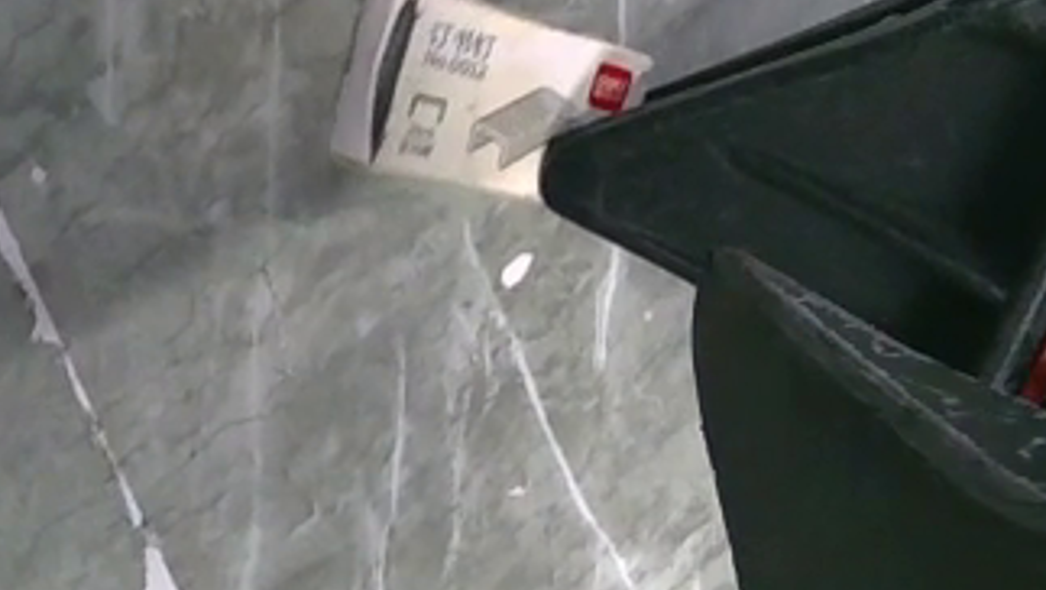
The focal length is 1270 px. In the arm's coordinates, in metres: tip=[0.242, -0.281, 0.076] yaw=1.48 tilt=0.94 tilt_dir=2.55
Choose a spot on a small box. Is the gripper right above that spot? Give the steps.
Small box: pixel (458, 92)
Where the gripper would land: (124, 196)
Gap right in the picture ≈ 0.054 m
Gap up in the picture ≈ 0.016 m
Picture right, in the arm's axes = (cos(yaw), sin(yaw)) = (cos(1.48), sin(1.48)) = (0.091, 0.996)
Picture up, in the arm's axes = (-sin(yaw), cos(yaw)) = (-0.996, 0.091)
Move = gap right · picture right + gap up · picture up = 0.054 · (0.091, 0.996) + 0.016 · (-0.996, 0.091) = (-0.011, 0.055) m
Goal = tip + move = (0.242, -0.281) + (-0.011, 0.055) = (0.231, -0.226) m
Distance to move = √((-0.011)² + 0.055²) = 0.056 m
Lined up (within 0.02 m)? 0.056 ≥ 0.02, so no
